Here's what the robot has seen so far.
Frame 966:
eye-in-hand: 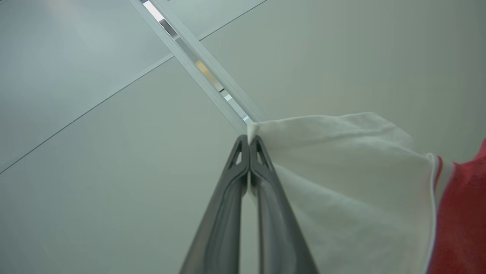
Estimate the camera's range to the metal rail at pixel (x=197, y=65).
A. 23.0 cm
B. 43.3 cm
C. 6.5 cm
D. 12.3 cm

B

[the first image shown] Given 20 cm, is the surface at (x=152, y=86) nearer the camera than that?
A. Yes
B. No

B

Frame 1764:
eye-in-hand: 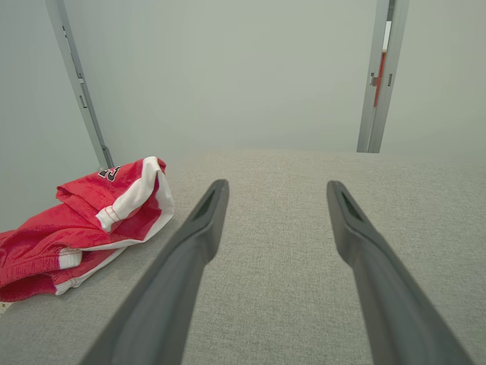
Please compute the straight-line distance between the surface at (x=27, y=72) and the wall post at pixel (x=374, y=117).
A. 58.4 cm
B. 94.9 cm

B

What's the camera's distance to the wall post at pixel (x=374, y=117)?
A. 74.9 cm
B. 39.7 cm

A

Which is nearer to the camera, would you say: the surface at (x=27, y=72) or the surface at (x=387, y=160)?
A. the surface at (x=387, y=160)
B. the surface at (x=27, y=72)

A

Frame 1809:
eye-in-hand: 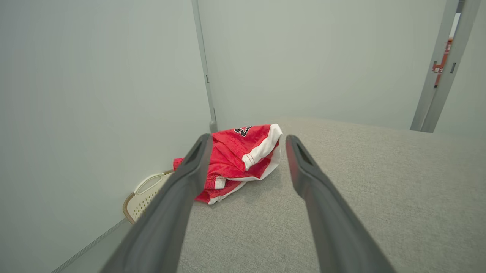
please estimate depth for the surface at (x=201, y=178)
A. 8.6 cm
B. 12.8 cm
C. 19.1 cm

A

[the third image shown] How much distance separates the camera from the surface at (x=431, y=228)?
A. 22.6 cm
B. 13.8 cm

A

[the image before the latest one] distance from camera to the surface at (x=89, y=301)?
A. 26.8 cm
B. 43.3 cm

A

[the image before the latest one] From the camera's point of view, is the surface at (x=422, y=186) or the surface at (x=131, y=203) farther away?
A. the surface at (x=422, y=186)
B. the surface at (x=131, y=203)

A

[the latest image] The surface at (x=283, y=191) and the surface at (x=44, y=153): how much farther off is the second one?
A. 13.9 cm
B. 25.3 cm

A

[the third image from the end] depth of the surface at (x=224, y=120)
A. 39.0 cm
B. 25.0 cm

A

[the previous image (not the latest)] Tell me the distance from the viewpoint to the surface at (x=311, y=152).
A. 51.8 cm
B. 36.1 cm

A

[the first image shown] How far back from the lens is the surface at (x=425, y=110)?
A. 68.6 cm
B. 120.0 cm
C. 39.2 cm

C

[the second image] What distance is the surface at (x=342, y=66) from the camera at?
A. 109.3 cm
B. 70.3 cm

B

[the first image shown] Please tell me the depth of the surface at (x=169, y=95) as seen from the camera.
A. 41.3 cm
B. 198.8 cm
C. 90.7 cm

A

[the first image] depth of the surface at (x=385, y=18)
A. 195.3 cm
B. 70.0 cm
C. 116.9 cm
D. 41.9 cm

D

